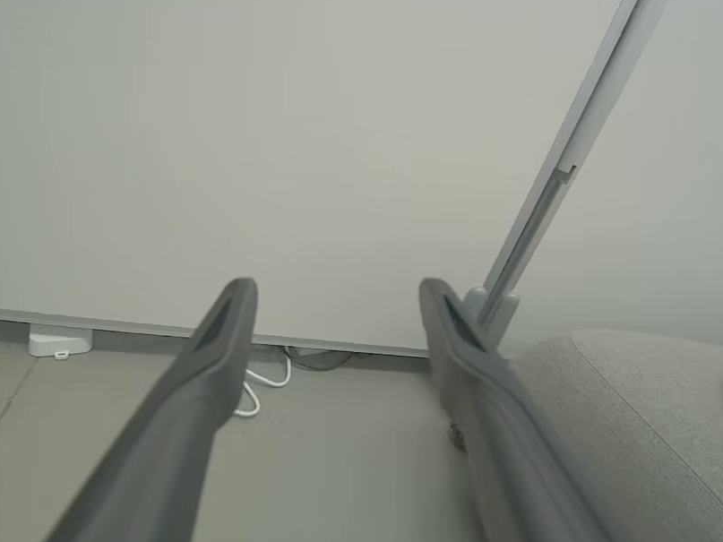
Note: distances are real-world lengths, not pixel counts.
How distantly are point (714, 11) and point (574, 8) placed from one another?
0.24m

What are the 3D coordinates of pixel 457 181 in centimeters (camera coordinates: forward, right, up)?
(71.0, 15.6, 14.5)

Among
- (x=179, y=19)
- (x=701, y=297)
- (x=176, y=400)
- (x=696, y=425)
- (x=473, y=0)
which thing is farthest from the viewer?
(x=701, y=297)

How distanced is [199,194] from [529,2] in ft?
1.76

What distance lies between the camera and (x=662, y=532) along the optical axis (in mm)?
370

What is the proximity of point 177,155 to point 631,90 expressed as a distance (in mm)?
703

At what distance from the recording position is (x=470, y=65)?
619mm

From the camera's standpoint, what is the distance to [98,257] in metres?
0.64

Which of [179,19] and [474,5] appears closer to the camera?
[179,19]

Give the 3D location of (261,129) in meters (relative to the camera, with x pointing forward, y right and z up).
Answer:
(0.600, -0.138, 0.196)

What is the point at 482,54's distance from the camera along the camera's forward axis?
2.018 feet

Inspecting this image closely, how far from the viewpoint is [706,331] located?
105.3 cm

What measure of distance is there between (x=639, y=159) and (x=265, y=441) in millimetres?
787

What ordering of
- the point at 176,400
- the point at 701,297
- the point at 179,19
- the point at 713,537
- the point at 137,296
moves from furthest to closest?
1. the point at 701,297
2. the point at 137,296
3. the point at 179,19
4. the point at 713,537
5. the point at 176,400

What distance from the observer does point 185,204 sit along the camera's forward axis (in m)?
0.63

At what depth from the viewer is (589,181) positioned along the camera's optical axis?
764 mm

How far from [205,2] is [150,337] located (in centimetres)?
57.3

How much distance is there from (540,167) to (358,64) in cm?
35.3

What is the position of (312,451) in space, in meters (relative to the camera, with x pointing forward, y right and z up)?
(0.694, -0.077, -0.285)

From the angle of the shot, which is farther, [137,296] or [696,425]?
[137,296]

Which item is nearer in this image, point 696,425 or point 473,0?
point 696,425

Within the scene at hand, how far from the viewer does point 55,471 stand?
543 mm

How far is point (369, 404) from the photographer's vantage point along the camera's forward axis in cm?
81.9
